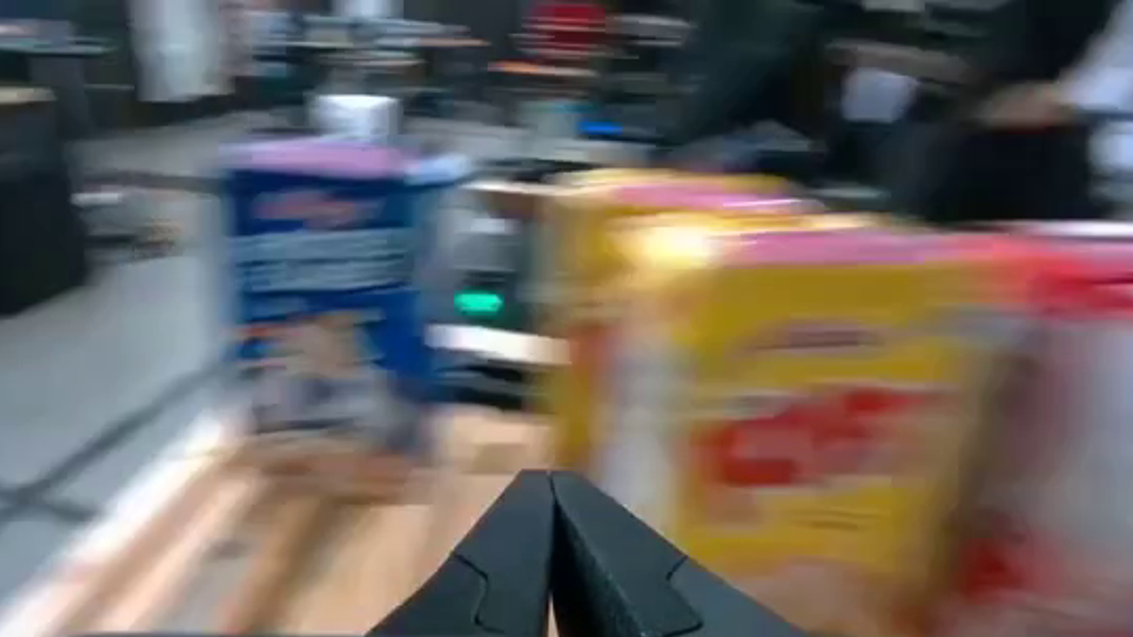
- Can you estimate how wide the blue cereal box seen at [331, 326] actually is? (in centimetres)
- 6.7 cm
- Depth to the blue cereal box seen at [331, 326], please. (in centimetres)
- Roughly 23.2 cm from the viewpoint.
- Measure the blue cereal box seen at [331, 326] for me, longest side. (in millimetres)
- It's 128 mm long.
